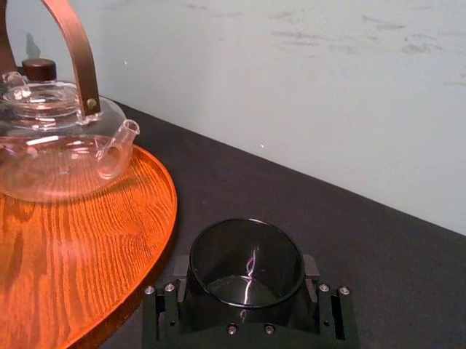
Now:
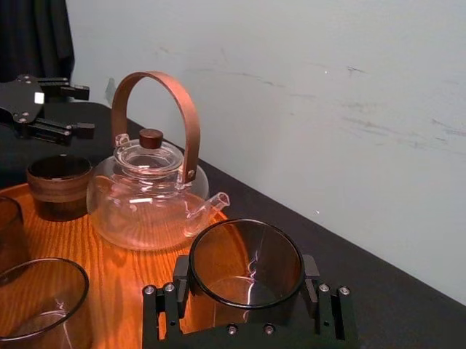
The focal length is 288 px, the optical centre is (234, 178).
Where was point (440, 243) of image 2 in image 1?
[382, 156]
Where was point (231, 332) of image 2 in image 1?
on the gripper
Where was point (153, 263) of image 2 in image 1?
[68, 214]
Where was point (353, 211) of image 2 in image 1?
[296, 137]
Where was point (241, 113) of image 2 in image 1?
[169, 49]
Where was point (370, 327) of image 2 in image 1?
[312, 246]
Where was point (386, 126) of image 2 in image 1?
[317, 34]
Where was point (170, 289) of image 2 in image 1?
on the gripper
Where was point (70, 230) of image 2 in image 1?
out of view
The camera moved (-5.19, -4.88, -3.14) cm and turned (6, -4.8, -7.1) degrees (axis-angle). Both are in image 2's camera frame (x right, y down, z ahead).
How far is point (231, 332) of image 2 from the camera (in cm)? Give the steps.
In image 1: it moves with the camera, so can't triangulate
Depth ≈ 12.0 cm
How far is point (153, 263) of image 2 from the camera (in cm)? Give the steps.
In image 1: (68, 214)
Lens distortion: small
Corrected for the turn = (68, 214) rotated by (-6, 4.8, 7.1) degrees = (92, 224)
Parallax in x = 92 - 153 = -61 px
Pixels from centre = 92 - 234 = -142 px
Depth = (focal length * move right - pixels from centre * move ahead) / parallax = (288 * (-5.19) - (-142) * (-3.14)) / (-61) = (-1494.72 - 445.88) / (-61) = -1940.6 / (-61) = 31.8 cm
